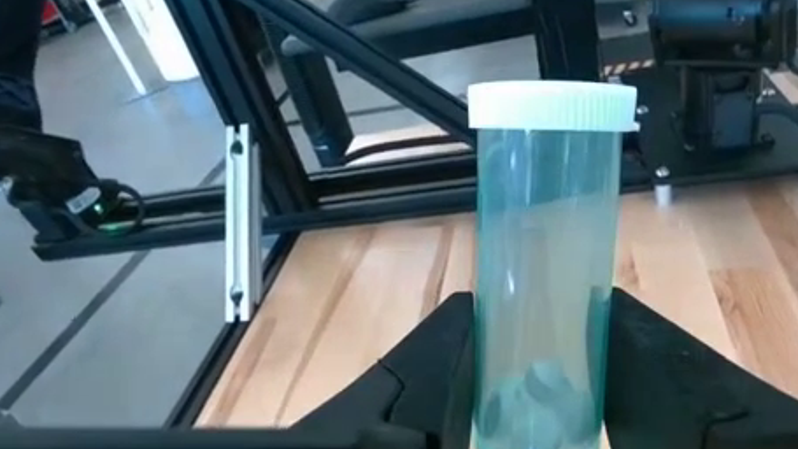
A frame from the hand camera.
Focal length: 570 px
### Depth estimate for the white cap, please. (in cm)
roughly 7.9 cm

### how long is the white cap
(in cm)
roughly 2.5 cm

